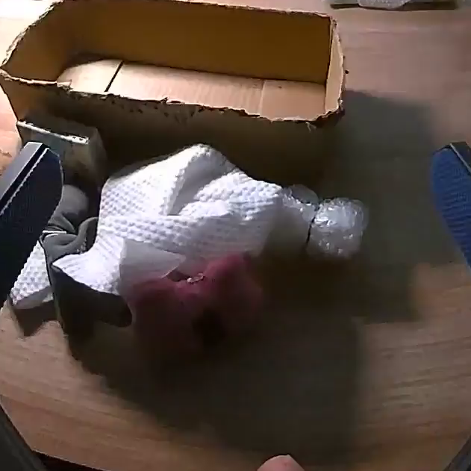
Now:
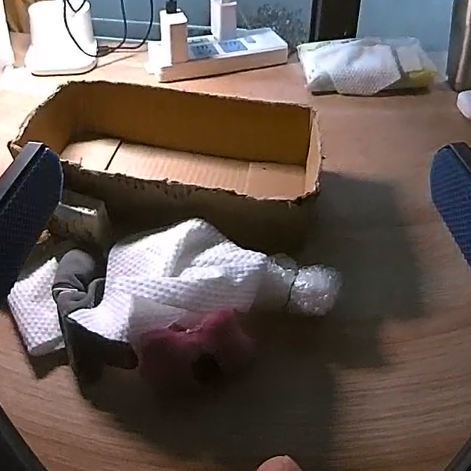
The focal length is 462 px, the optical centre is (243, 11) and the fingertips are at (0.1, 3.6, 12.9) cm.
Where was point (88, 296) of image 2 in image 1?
[78, 239]
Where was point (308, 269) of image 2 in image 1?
[330, 204]
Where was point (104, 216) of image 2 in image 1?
[97, 145]
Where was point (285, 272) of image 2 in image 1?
[304, 207]
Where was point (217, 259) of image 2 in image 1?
[224, 192]
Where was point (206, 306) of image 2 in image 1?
[208, 251]
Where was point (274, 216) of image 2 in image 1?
[290, 139]
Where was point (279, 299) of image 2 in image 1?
[296, 240]
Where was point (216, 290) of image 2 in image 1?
[220, 231]
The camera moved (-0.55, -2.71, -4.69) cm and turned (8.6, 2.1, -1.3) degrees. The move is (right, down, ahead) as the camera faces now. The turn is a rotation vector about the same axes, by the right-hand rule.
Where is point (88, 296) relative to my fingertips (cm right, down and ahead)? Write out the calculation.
Same point in image 1: (78, 239)
Lens distortion: too large to triangulate
Depth by eye ≈ 26.4 cm
Right of the camera ≈ -10.8 cm
Down from the camera ≈ 19.9 cm
Offset = (right, down, depth) - fingertips = (-10.8, 19.9, 26.4) - (0.1, 3.6, 12.9) = (-10.9, 16.3, 13.5) cm
Between the fingers? no
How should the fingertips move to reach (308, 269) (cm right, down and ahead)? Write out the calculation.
Same point in image 1: (330, 204)
Lens distortion: too large to triangulate
Depth by eye ≈ 29.7 cm
Right of the camera ≈ 4.8 cm
Down from the camera ≈ 18.9 cm
Offset = (right, down, depth) - fingertips = (4.8, 18.9, 29.7) - (0.1, 3.6, 12.9) = (4.7, 15.3, 16.8) cm
Between the fingers? no
